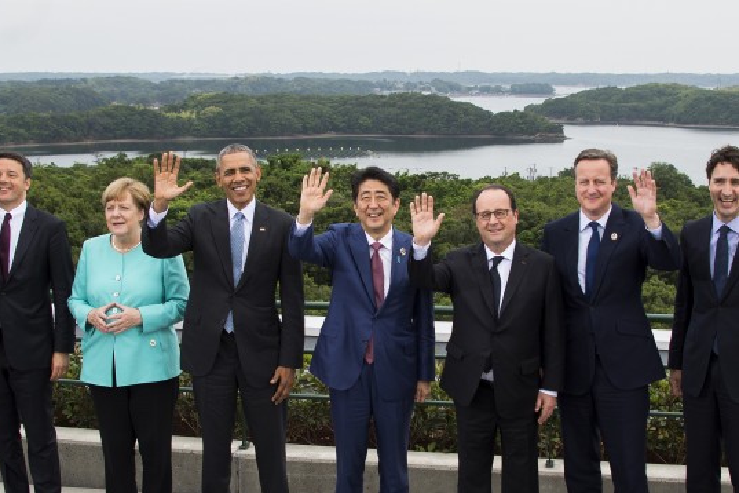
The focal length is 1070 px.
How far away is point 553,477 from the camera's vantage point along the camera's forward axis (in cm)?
577

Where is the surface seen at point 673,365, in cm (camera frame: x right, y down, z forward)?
(144, 56, 502)

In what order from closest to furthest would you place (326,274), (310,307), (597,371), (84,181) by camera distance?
(597,371) < (310,307) < (326,274) < (84,181)

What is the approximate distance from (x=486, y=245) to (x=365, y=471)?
173cm

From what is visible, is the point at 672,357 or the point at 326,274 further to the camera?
the point at 326,274

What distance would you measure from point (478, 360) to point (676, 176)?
3941cm

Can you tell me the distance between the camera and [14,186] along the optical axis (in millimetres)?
5336

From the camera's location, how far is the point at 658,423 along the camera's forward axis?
6152 millimetres

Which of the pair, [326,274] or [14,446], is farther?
[326,274]

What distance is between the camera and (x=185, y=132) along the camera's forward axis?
255 ft

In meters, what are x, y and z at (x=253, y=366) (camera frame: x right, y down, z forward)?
(-0.55, 0.57, 5.06)

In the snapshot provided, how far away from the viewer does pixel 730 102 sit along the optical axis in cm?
7910

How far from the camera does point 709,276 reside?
15.6ft

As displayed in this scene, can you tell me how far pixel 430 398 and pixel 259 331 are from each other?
5.59ft

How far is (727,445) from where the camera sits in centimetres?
489

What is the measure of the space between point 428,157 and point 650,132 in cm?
2082

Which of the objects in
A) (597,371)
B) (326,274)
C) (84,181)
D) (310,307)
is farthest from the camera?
(84,181)

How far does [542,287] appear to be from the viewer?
15.7ft

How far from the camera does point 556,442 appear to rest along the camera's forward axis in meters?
6.13

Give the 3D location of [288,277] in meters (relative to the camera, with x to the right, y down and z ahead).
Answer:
(-0.39, 0.15, 5.12)

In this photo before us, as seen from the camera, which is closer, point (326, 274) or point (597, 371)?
point (597, 371)

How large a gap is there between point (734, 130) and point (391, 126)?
85.0ft

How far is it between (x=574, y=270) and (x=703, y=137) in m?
76.2
